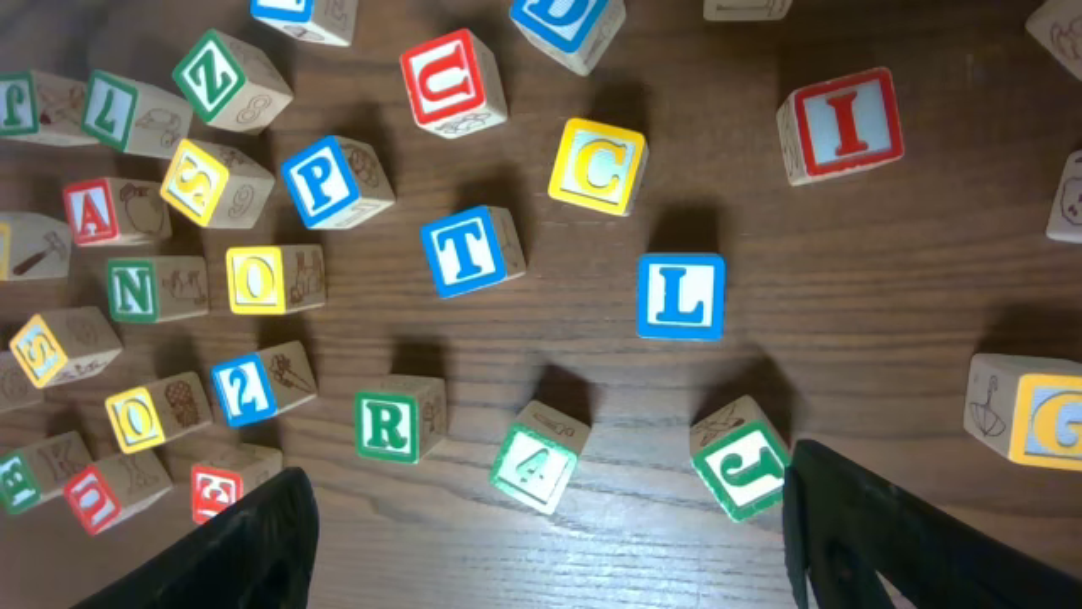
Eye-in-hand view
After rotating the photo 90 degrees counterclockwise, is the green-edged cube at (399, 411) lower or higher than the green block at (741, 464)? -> Lower.
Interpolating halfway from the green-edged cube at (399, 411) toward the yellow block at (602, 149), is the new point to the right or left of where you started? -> Right.
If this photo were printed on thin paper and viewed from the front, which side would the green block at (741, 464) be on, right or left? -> Right.
